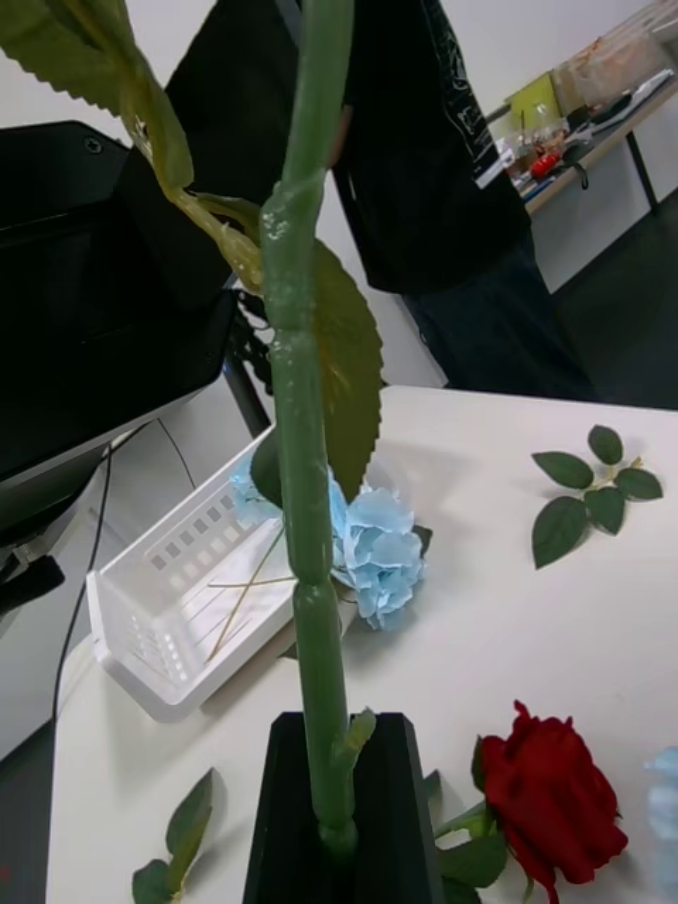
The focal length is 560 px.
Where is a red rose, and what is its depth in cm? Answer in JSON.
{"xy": [547, 795], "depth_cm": 27.5}
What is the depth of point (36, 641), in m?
2.136
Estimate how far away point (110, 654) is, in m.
0.533
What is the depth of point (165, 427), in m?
2.184
